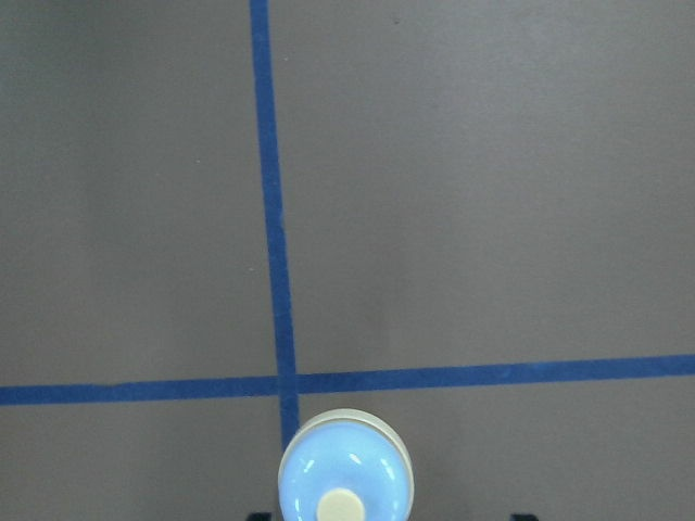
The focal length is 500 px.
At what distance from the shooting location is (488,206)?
0.25 metres

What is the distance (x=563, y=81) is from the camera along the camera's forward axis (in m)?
0.25

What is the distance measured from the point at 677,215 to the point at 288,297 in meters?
0.20

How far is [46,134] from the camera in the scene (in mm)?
276

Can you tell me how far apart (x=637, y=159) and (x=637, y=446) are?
0.460 ft

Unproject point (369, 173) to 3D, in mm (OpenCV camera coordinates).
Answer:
(11, -44, 259)

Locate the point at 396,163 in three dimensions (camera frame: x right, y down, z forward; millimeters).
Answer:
(25, -49, 258)

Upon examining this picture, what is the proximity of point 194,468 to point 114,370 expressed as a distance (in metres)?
0.07

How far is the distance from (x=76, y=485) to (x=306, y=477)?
135mm

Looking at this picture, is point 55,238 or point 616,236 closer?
point 616,236

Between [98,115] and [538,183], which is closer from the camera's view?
[538,183]

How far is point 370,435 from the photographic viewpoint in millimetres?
230

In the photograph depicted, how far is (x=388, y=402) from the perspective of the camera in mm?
251

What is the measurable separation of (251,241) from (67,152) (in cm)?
11.5

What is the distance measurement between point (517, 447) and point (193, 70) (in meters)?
0.26

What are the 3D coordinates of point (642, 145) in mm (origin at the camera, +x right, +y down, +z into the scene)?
(146, -56, 248)

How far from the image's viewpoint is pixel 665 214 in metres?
0.24

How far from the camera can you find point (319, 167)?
0.858 ft

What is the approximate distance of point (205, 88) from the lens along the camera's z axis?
0.27m

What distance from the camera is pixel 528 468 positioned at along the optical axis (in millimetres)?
244
